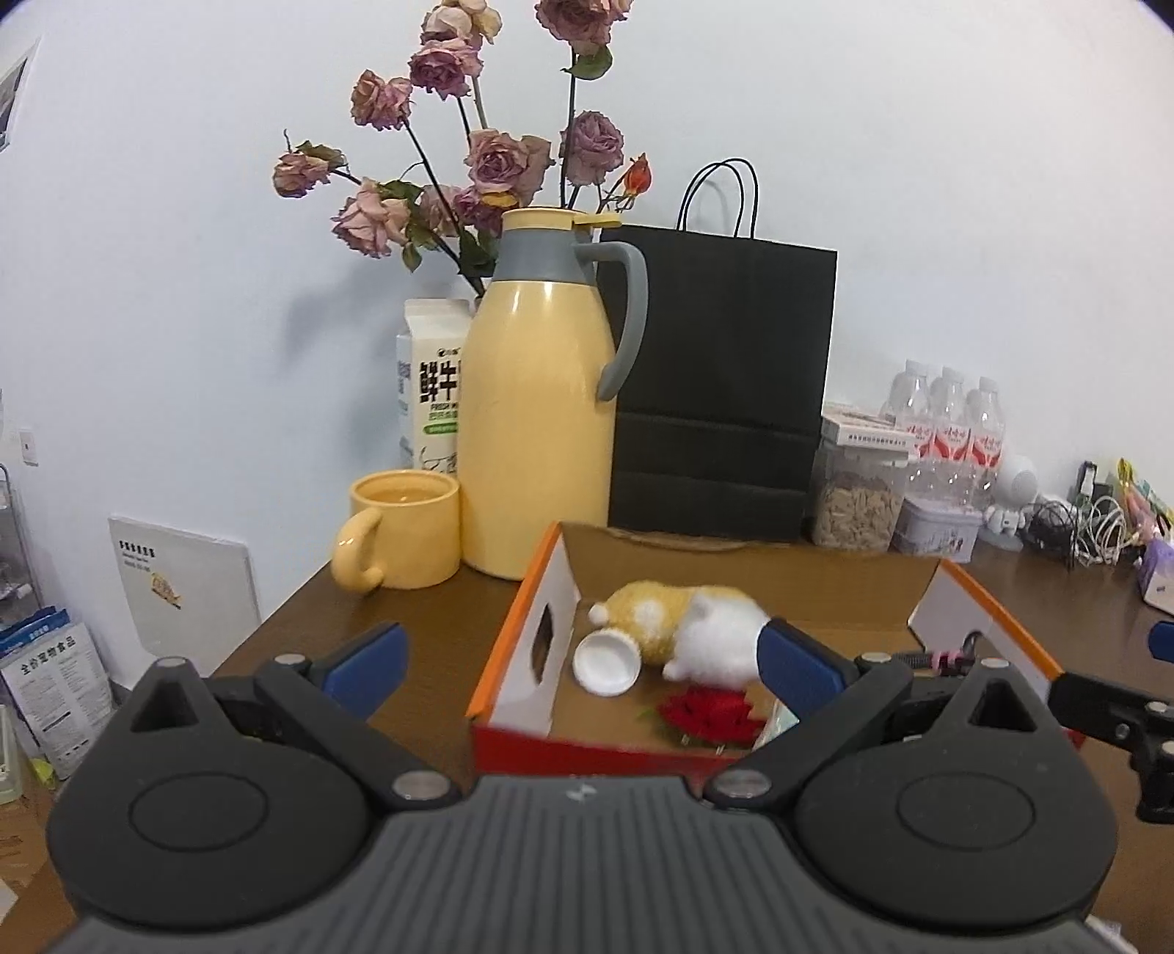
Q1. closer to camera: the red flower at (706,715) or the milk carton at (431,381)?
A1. The red flower.

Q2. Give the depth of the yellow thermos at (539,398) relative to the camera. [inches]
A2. About 16.6 inches.

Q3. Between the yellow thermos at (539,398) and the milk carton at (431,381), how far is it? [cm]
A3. About 14.4 centimetres.

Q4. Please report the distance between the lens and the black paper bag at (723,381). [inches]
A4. About 21.6 inches.

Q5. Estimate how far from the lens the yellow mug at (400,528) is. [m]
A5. About 0.415 metres.

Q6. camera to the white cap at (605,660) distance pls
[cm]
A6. About 32.7 centimetres.

